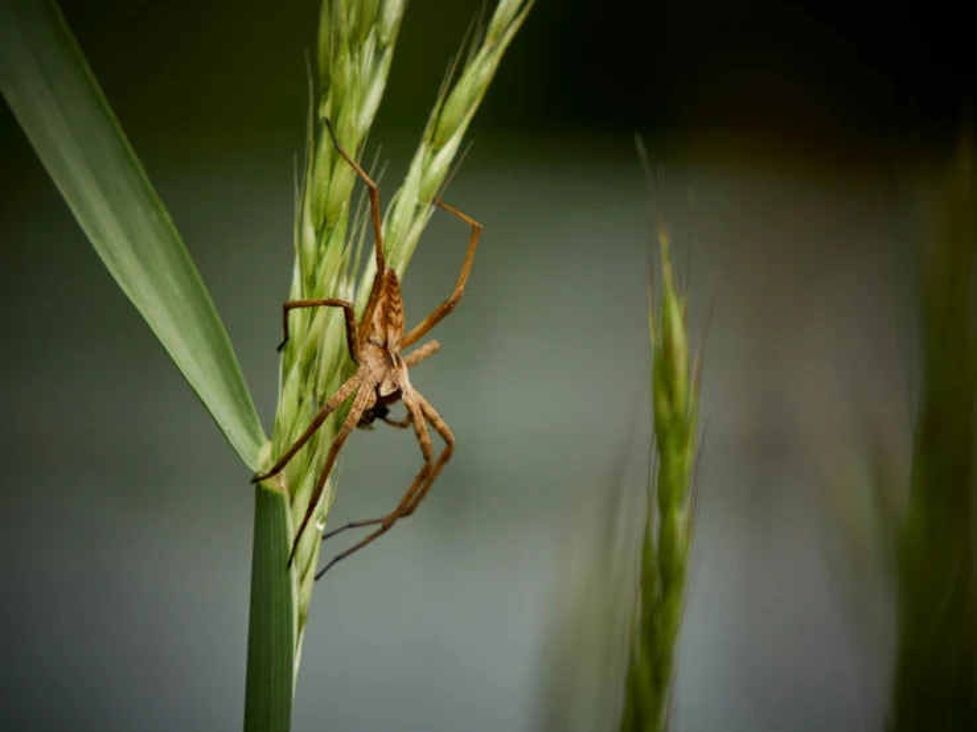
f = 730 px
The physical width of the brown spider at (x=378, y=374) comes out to 1.7 centimetres.
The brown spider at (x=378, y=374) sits 6.5 centimetres from the camera.
